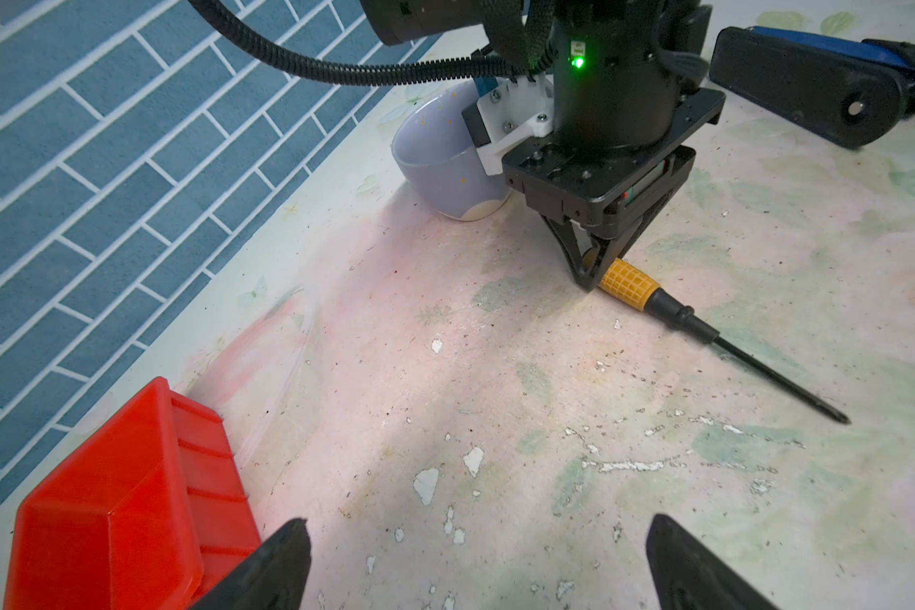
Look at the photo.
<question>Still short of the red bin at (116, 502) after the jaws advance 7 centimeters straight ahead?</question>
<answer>Yes.</answer>
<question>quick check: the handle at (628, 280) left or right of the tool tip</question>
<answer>Right.</answer>
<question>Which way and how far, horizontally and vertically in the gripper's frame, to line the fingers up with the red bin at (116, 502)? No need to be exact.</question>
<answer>Left: 33 centimeters, then down: 18 centimeters.</answer>
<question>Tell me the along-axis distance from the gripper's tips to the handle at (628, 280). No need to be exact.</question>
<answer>15 centimeters.</answer>
